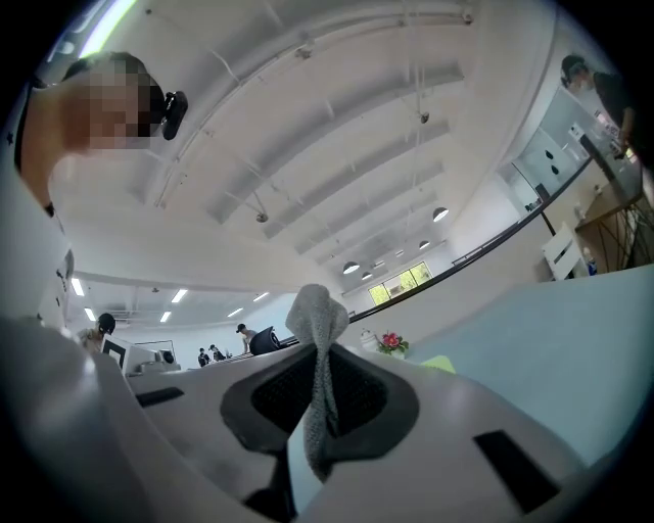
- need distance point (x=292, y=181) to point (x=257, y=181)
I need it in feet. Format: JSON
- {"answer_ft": 2.5}
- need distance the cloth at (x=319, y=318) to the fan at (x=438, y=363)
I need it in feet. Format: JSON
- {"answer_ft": 1.0}
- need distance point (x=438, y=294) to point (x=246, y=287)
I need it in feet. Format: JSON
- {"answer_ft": 10.0}
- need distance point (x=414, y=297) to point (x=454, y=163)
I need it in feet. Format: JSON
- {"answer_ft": 16.0}
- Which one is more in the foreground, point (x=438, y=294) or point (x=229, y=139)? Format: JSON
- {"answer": "point (x=438, y=294)"}
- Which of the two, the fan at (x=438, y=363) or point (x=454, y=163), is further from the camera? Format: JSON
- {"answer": "point (x=454, y=163)"}
